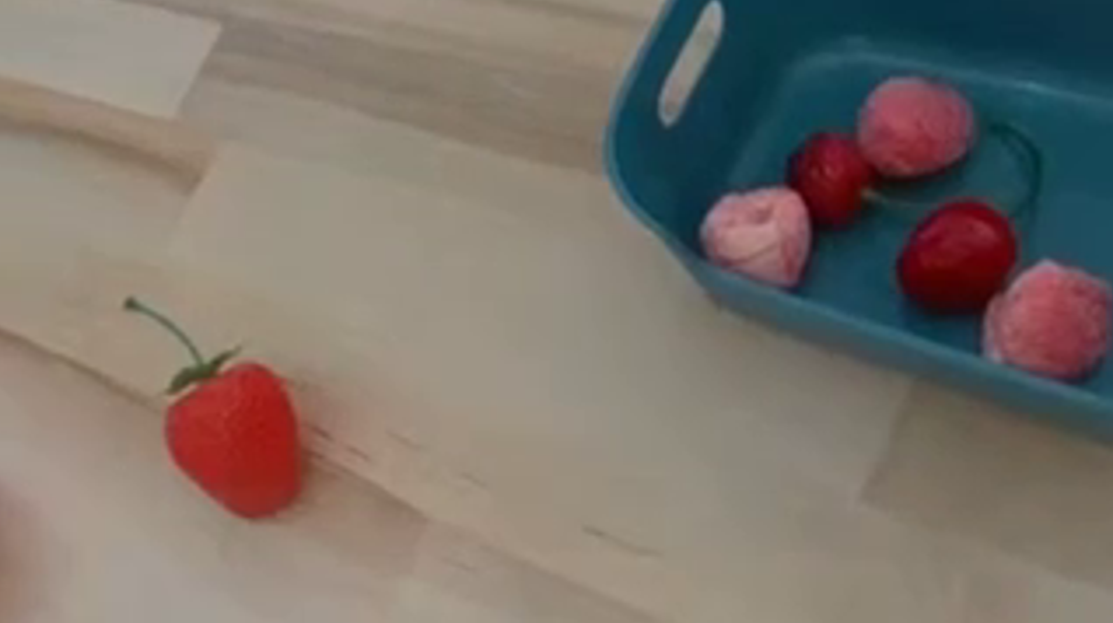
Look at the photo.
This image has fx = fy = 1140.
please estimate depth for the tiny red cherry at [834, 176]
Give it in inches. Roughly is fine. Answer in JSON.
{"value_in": 11}
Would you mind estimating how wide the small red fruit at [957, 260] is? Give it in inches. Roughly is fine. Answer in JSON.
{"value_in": 1}
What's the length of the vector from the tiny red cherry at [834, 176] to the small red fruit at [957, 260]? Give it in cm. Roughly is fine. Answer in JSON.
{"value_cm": 4}
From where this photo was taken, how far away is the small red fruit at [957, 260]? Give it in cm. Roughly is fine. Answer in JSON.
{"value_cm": 26}
